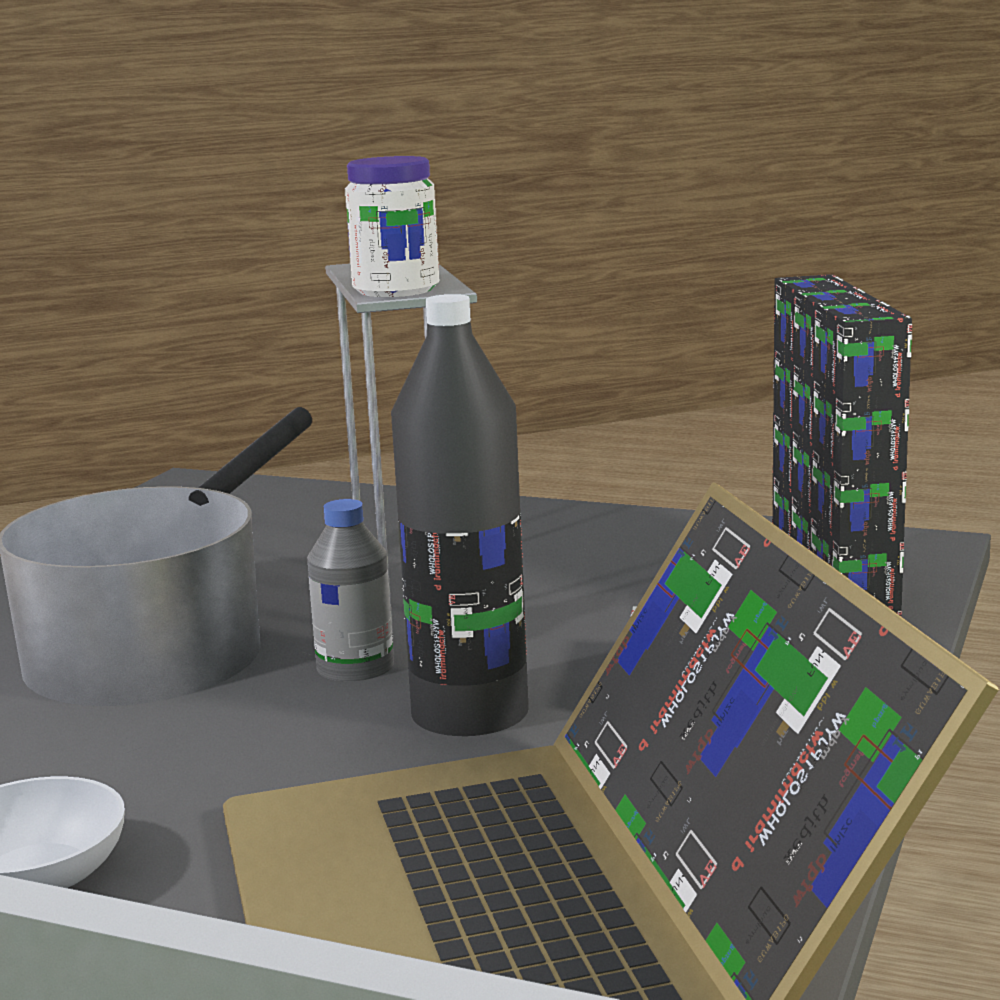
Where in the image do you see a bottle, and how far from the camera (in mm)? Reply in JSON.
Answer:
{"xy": [350, 597], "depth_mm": 1226}

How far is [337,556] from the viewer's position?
122.2 centimetres

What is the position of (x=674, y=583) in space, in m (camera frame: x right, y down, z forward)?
(0.116, 0.056, 1.058)

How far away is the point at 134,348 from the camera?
429.3cm

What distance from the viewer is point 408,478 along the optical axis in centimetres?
110.2

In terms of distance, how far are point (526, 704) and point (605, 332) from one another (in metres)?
3.635

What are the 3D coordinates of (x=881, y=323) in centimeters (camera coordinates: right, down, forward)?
(28.2, -13.1, 117.6)

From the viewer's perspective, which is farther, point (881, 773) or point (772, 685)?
point (772, 685)

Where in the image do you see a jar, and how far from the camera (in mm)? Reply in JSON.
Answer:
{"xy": [392, 226], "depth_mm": 1216}

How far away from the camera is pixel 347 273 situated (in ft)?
4.438

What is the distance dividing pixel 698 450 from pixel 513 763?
3.482 m

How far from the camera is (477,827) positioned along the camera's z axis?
39.27 inches

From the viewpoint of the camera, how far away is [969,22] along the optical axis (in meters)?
4.853

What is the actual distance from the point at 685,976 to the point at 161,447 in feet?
12.210

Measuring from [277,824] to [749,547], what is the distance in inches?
13.67

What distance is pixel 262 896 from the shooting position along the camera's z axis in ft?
3.060

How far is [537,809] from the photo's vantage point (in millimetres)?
1015

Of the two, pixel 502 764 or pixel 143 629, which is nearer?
pixel 502 764
